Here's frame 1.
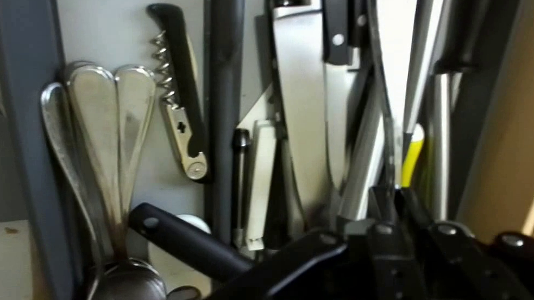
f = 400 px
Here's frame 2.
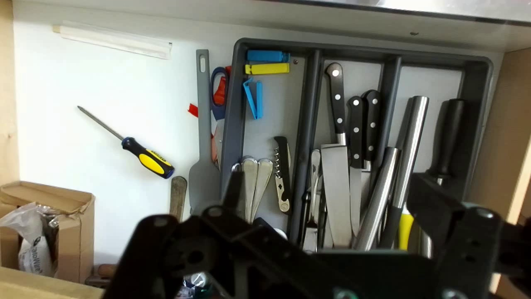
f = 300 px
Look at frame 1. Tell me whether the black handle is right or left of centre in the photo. Left
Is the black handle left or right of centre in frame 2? Right
